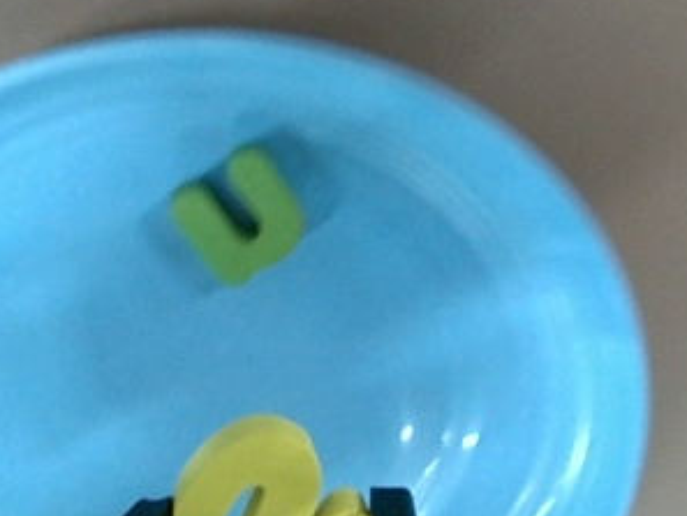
Q: Guess how far the point at (304,406) is from the lens.
A: 21.2 cm
Q: Guess how far the point at (639,107) is from the lens.
A: 20.5 cm
Q: Guess how far the point at (211,417) is from the lens.
A: 20.9 cm
